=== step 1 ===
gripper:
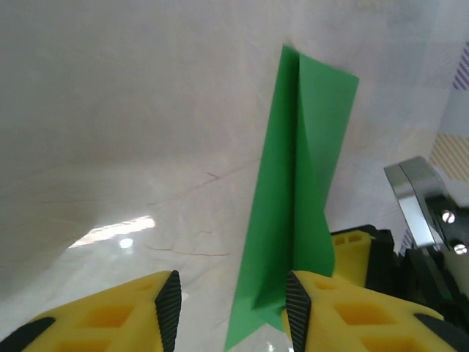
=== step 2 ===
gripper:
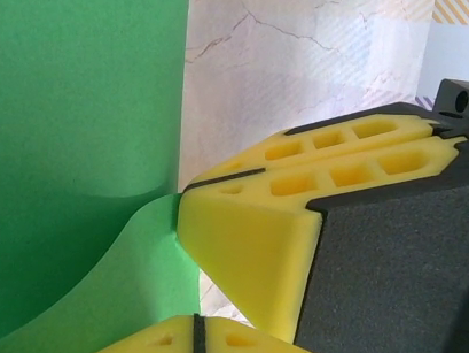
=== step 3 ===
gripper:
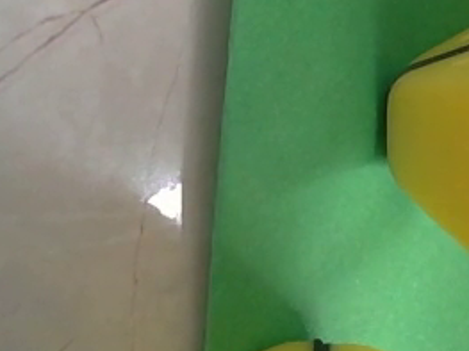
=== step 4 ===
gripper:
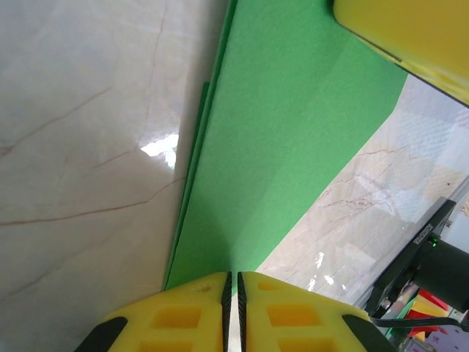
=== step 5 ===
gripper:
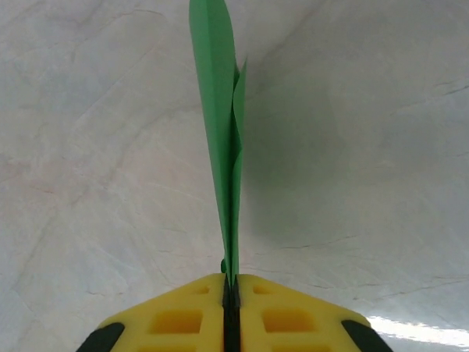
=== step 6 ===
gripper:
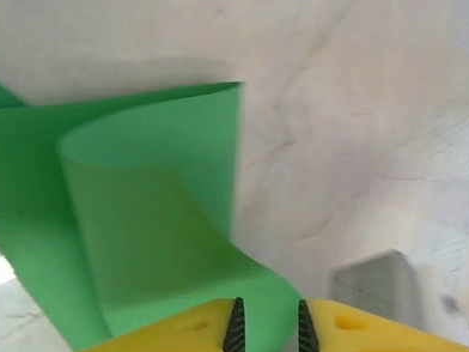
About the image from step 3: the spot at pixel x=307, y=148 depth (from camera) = 3 inches
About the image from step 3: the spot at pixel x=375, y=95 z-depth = 4 inches
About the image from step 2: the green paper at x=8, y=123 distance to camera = 3 inches
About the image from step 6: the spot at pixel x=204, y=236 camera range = 6 inches
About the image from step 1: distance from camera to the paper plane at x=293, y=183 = 8 inches
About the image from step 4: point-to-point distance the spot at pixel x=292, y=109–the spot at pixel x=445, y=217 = 16 inches
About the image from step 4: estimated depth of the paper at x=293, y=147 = 3 inches
